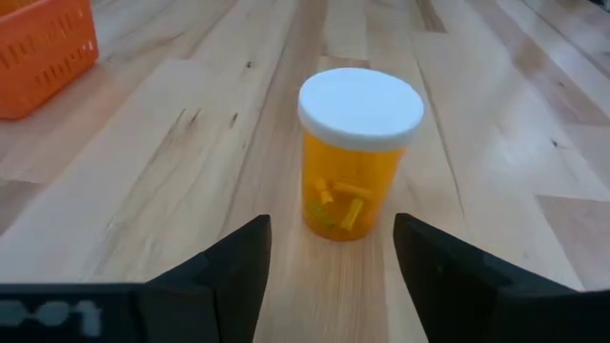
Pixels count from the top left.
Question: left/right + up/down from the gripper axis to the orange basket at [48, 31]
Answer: Left by 17.7 centimeters, up by 7.5 centimeters

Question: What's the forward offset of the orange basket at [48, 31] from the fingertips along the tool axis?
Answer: 11.9 centimeters

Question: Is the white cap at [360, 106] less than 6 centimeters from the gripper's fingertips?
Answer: Yes

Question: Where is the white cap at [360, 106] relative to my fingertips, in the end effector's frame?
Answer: Right by 0.7 centimeters, up by 4.2 centimeters, forward by 0.6 centimeters

